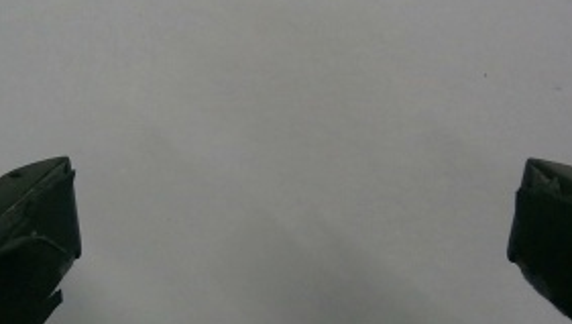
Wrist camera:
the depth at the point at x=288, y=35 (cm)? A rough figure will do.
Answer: 18 centimetres.
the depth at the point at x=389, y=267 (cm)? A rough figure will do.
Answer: 15 centimetres.
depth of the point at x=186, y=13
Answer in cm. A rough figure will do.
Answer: 18 centimetres.
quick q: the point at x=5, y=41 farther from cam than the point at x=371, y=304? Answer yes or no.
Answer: Yes.
